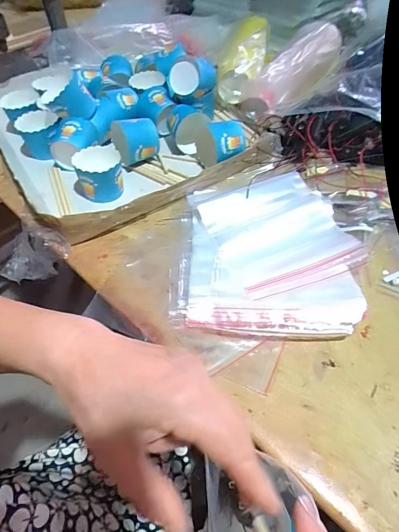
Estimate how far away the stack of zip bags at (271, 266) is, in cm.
36.1
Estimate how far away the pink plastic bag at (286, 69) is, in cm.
59.5
